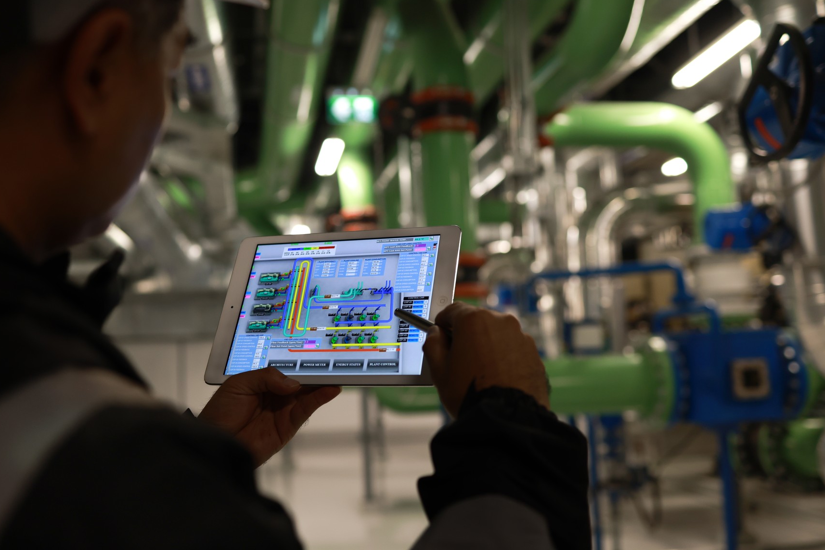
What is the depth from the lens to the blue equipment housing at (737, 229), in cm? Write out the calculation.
Edges: (703, 226), (769, 226)
Actual size across the view ≈ 32.1 cm
Size in the image = 769 - 703 = 66 px
Focal length ≈ 700 px
Distance from the camera = focal length × actual size / size in the image = 700 × 32.1 / 66 = 340.5 cm
